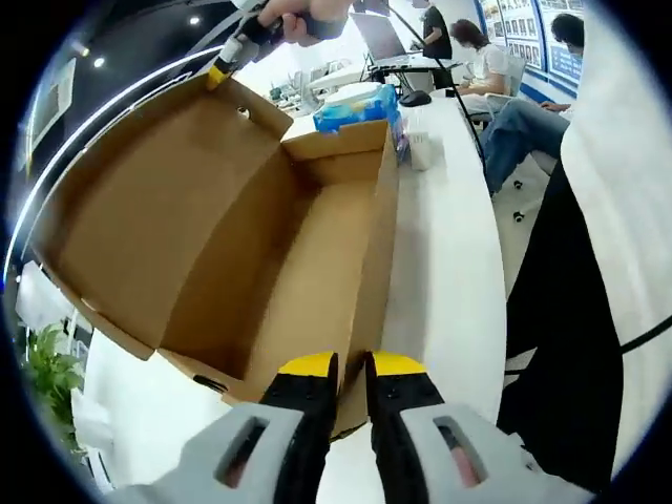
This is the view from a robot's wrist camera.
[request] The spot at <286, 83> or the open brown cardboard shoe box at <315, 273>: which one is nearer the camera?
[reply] the open brown cardboard shoe box at <315, 273>
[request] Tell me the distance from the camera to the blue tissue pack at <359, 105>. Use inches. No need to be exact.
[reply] 9 inches
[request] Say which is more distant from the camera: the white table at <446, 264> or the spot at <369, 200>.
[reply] the spot at <369, 200>
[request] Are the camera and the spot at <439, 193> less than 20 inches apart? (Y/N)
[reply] Y
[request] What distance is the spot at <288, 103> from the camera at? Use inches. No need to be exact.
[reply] 117 inches
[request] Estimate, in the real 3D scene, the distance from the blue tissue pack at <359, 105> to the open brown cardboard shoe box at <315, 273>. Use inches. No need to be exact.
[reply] 8 inches
